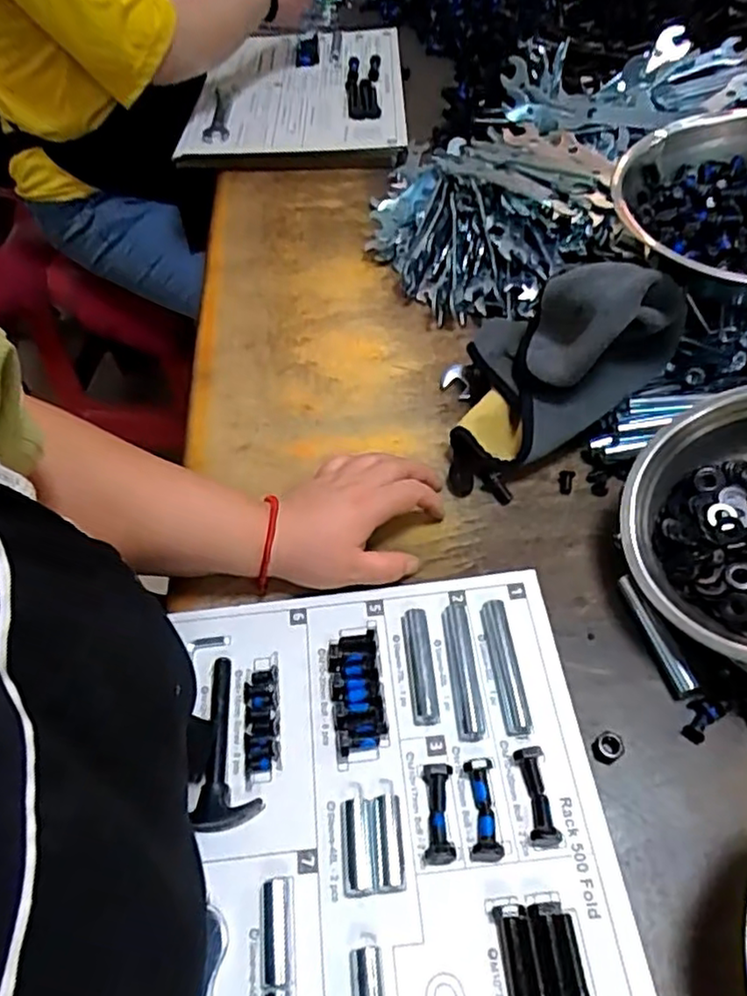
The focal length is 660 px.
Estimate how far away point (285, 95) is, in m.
0.922
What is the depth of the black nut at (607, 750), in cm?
41.5
